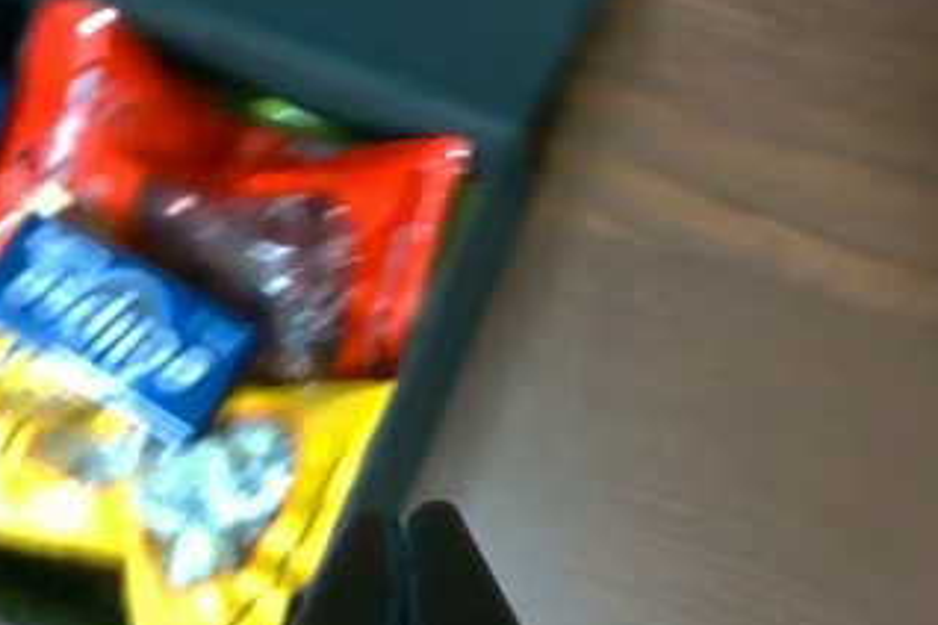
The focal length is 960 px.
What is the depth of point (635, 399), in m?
0.319
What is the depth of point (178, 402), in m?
0.270
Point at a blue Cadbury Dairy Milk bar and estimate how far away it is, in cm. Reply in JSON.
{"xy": [151, 340], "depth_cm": 27.2}
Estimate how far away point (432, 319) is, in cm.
25.5
